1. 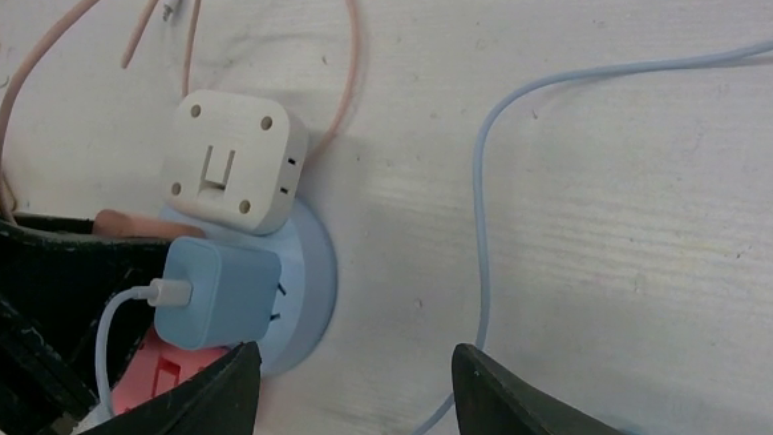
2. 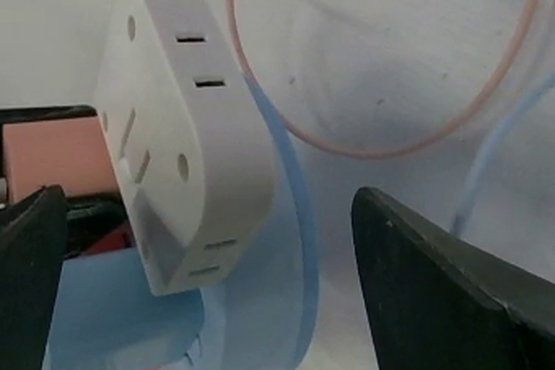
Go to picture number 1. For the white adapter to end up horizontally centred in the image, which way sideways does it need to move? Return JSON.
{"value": "right"}
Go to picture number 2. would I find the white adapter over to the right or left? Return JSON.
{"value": "left"}
